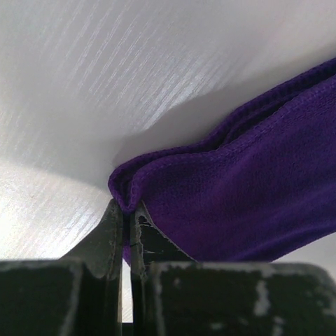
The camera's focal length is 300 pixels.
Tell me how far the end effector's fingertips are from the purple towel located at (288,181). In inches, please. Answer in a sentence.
From the fingertips, the distance to the purple towel located at (288,181) comes to 4.0 inches.
